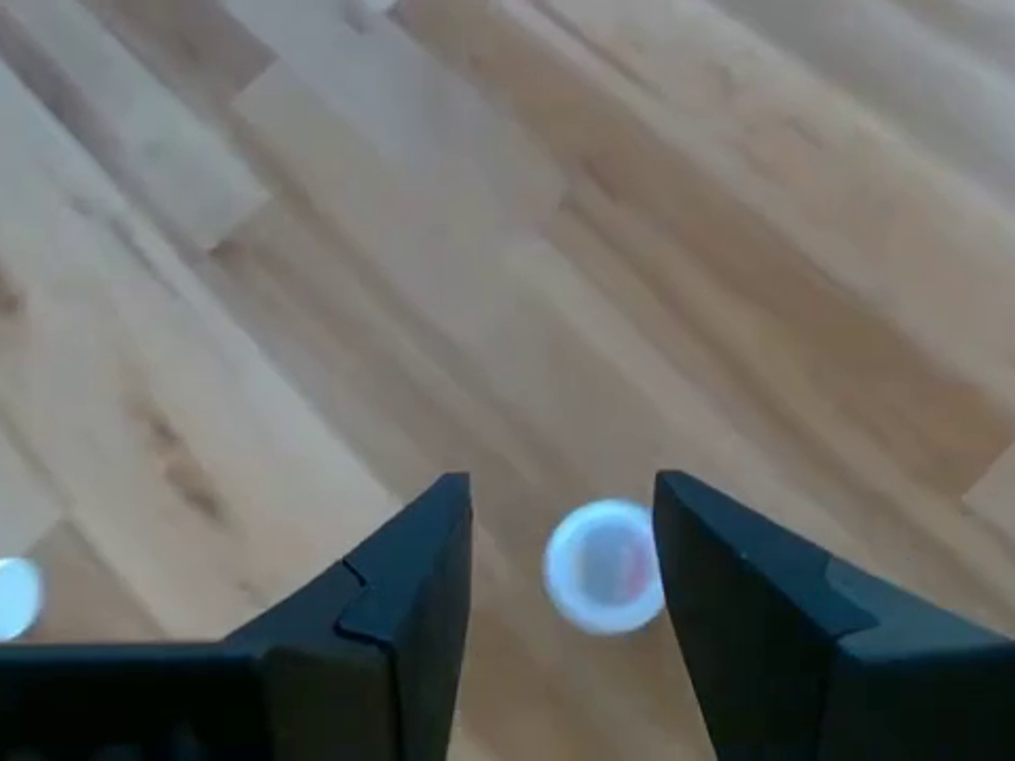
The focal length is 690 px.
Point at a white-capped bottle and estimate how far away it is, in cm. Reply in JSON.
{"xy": [603, 563], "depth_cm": 16.9}
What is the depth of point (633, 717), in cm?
21.6
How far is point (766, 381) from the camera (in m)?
0.237
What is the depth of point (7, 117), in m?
0.302
